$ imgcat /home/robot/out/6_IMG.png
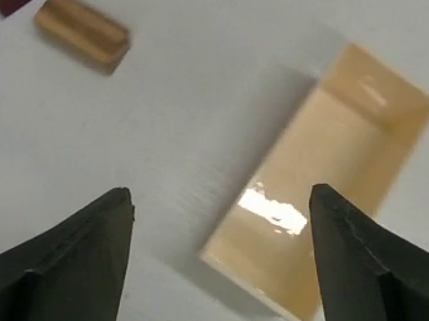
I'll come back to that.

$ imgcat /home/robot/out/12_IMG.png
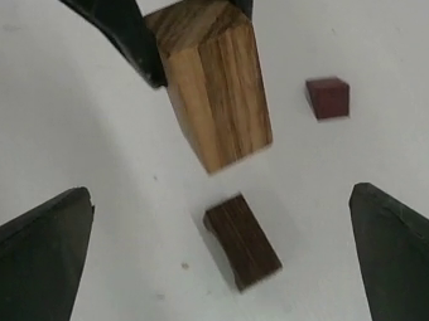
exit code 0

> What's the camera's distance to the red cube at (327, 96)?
Roughly 416 millimetres from the viewpoint.
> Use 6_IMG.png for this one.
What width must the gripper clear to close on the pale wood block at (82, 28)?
About 33 millimetres.
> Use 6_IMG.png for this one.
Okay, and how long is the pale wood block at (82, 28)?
Maybe 64 millimetres.
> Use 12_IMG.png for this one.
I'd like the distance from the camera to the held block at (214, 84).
About 169 millimetres.
